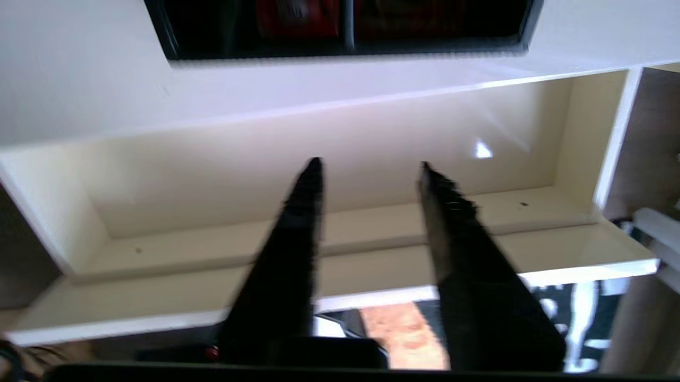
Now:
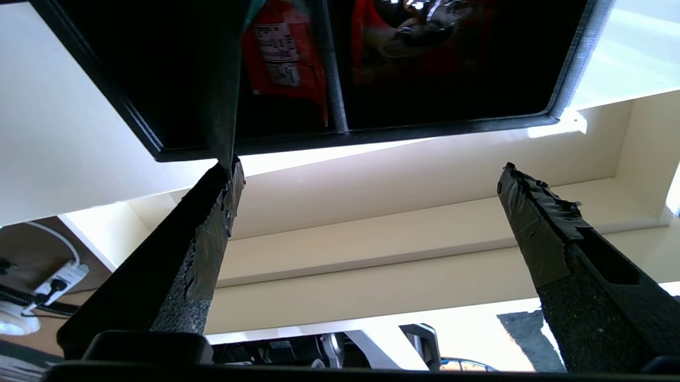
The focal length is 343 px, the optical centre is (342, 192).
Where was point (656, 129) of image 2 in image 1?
[584, 137]
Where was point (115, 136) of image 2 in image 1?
[106, 71]
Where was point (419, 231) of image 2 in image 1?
[384, 224]
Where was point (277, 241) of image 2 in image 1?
[241, 231]
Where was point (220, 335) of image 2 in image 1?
[173, 318]
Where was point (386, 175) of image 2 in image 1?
[356, 169]
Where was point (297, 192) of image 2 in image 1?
[268, 180]
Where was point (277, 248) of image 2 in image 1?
[242, 237]
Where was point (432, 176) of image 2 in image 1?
[398, 173]
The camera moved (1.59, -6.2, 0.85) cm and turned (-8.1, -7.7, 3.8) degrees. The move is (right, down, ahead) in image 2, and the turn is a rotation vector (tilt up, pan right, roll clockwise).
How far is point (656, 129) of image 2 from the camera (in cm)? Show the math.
In image 1: (584, 137)
Lens distortion: small
Corrected for the turn = (584, 137) rotated by (8.1, 7.7, -3.8) degrees = (666, 55)
Shift in y = 55 - 129 = -74 px
Pixels from centre = 55 - 192 = -137 px
Depth = (focal length × move down - pixels from centre × move ahead) / shift = (343 × (-6.2) - (-137) × 0.85) / (-74) = (-2126.6 - (-116.45)) / (-74) = -2010.15 / (-74) = 27.2 cm
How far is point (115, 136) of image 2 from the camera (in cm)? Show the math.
In image 1: (106, 71)
Lens distortion: small
Corrected for the turn = (106, 71) rotated by (8.1, 7.7, -3.8) degrees = (149, 40)
Shift in y = 40 - 136 = -96 px
Pixels from centre = 40 - 192 = -152 px
Depth = (focal length × move down - pixels from centre × move ahead) / shift = (343 × (-6.2) - (-152) × 0.85) / (-96) = (-2126.6 - (-129.2)) / (-96) = -1997.4 / (-96) = 20.8 cm
